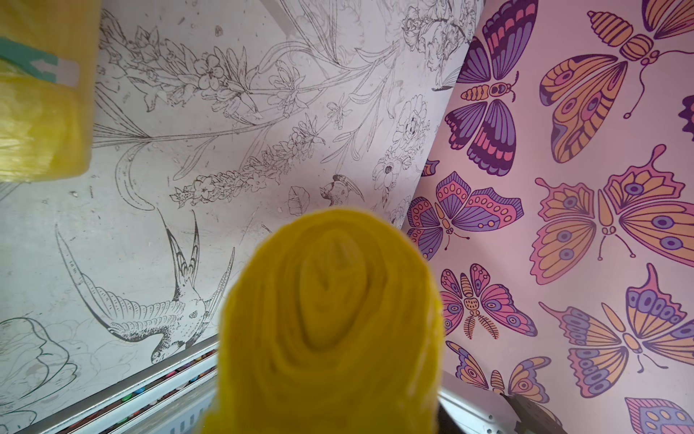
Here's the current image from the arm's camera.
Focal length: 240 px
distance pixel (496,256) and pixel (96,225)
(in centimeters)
Around 64.6 centimeters
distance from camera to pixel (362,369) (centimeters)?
Around 9.1 centimeters
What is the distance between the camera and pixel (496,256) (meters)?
Around 0.540 meters
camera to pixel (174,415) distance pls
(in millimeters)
Around 289 millimeters
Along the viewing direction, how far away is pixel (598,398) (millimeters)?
Around 461 millimeters
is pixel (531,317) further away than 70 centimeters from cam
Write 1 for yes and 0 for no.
0
